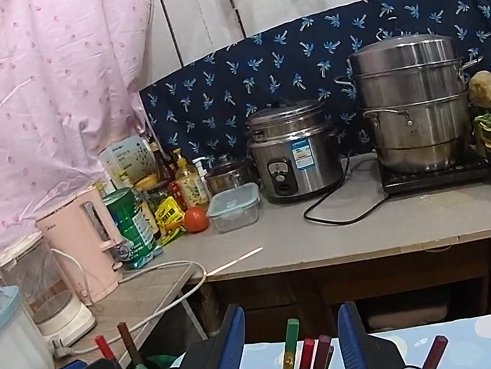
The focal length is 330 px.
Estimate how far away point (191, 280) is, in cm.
71.5
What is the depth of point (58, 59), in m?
0.775
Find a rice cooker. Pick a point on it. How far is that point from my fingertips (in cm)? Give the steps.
Where the fingertips would meet: pixel (294, 324), depth ≈ 12.9 cm
Rice cooker: pixel (293, 145), depth ≈ 85.8 cm
Ahead = object depth - fingertip depth = 85.8 - 12.9 = 72.9 cm
Right of the fingertips ≈ 0.4 cm
Down from the fingertips ≈ -26.3 cm
Distance = sqrt(ahead^2 + right^2 + down^2) = sqrt(72.9^2 + 0.4^2 + (-26.3)^2) = 77.5 cm
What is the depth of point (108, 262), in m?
0.721
